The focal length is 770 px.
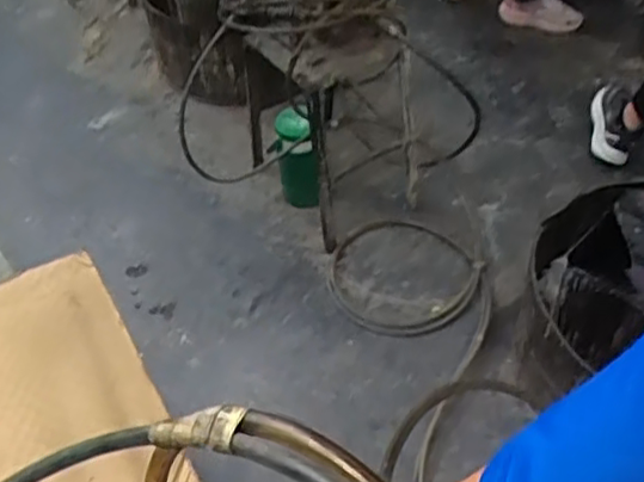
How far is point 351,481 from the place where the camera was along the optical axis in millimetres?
335

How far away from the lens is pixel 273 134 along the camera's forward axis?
5.789ft

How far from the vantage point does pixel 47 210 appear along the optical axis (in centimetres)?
205.8

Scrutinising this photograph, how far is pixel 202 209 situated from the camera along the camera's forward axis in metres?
1.814

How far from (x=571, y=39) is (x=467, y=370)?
101.5 cm

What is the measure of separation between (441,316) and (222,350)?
47.9cm

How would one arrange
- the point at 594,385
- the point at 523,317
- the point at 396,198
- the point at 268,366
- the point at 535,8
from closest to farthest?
the point at 594,385, the point at 523,317, the point at 268,366, the point at 396,198, the point at 535,8

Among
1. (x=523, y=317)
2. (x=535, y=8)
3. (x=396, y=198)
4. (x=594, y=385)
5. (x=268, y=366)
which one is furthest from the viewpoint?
(x=535, y=8)

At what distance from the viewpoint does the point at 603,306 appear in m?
1.274

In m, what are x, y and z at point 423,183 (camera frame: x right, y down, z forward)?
(0.240, -0.137, 1.826)

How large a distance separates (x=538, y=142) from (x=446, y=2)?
0.454 metres

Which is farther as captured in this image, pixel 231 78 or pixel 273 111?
pixel 231 78

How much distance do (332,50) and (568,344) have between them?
0.724 m

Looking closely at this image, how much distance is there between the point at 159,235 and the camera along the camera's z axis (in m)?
1.892

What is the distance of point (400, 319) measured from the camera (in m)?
1.670

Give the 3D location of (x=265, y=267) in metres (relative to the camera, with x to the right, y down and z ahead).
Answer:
(-0.129, 0.062, 1.780)

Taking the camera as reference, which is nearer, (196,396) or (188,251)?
(196,396)

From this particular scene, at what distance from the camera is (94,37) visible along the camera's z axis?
2.318m

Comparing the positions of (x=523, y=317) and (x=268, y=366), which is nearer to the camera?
(x=523, y=317)

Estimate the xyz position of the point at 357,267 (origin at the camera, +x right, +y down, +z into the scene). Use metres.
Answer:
(0.081, 0.061, 1.750)

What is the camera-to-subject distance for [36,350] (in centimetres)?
120.8

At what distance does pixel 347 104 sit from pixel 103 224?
0.675 metres

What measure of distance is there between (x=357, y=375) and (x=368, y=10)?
2.463 ft
